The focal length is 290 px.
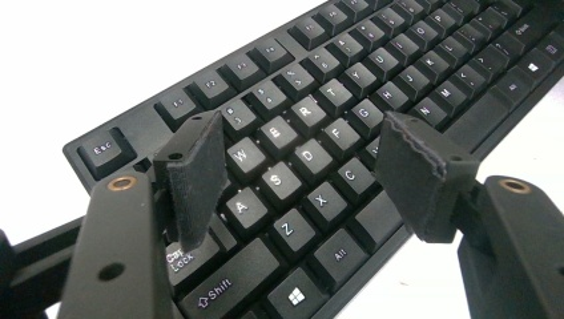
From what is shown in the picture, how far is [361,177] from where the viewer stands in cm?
13.0

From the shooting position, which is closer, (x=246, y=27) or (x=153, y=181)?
(x=153, y=181)

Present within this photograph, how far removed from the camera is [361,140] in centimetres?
13.8

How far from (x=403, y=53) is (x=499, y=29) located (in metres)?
0.075

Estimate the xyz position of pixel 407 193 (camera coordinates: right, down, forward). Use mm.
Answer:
(35, 9, 80)

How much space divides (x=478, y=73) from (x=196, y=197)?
0.168 meters

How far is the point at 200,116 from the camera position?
0.321ft

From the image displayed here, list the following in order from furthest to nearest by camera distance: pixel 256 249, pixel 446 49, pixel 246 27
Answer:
pixel 246 27 → pixel 446 49 → pixel 256 249

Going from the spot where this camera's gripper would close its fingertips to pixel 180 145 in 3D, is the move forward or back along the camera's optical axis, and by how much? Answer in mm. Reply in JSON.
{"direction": "back", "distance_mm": 27}

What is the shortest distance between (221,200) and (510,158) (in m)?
0.162

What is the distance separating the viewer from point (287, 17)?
19.4 cm

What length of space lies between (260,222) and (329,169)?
0.040m

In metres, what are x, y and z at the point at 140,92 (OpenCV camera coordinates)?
(-0.078, -0.037, 0.159)

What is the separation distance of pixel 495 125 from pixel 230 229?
14.6 centimetres

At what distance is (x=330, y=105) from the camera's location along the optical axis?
145mm

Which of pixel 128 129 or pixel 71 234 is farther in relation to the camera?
pixel 128 129

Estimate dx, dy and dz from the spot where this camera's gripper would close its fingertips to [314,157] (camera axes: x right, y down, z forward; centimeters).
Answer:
(1.0, 0.4, 2.4)

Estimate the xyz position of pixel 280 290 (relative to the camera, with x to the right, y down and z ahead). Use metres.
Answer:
(-0.001, 0.049, 0.109)

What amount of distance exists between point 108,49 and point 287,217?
0.146m

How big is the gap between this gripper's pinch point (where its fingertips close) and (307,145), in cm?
2.7

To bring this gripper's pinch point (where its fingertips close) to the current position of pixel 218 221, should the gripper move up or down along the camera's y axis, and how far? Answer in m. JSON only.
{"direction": "down", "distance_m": 0.030}

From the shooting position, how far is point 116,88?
0.158 meters

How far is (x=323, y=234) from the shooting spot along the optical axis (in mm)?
122

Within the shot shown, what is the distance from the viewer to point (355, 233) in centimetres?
12.3

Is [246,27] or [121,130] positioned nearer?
[121,130]

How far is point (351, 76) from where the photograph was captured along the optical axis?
0.151 meters

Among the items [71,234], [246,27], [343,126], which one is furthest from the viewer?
[246,27]
